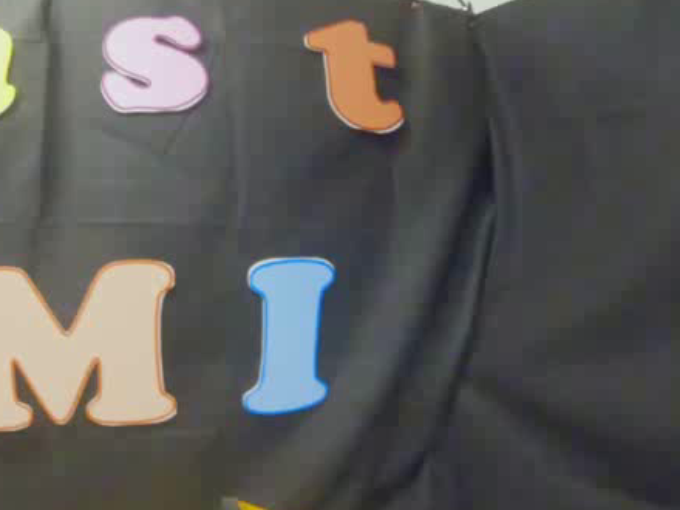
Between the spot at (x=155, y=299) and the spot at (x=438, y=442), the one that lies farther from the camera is the spot at (x=438, y=442).
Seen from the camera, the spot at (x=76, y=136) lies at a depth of 0.698 metres.
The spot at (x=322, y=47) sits 0.929 metres from the camera.
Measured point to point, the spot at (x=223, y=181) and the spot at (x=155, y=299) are 0.249 metres apart.
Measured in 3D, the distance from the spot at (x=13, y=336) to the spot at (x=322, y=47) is 0.841 metres.
